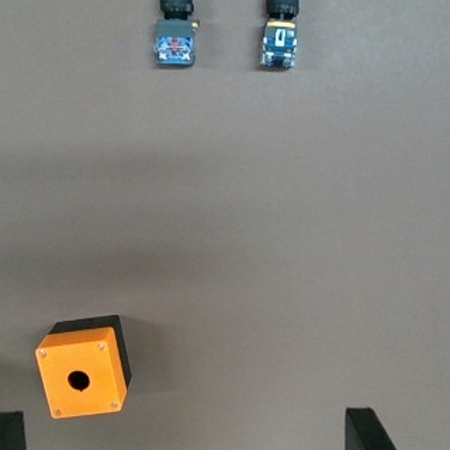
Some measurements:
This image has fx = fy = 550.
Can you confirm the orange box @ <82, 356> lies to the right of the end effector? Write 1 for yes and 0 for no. 0
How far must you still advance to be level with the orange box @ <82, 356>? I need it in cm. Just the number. 35.4
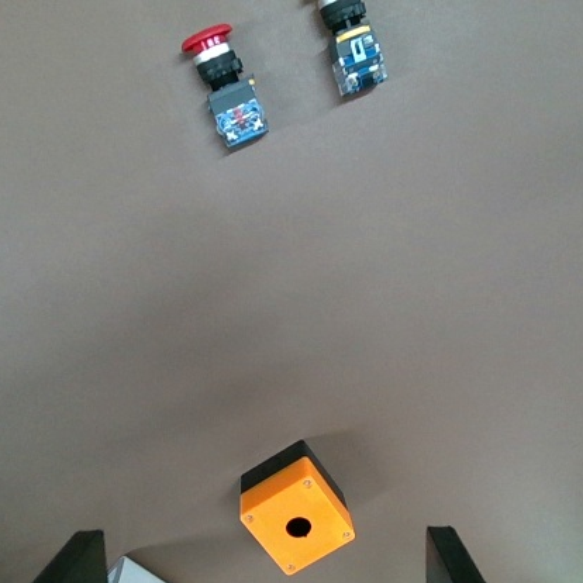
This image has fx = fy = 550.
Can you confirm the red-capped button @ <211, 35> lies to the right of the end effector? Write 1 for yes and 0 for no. 0
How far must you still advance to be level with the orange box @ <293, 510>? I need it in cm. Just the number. 28.5
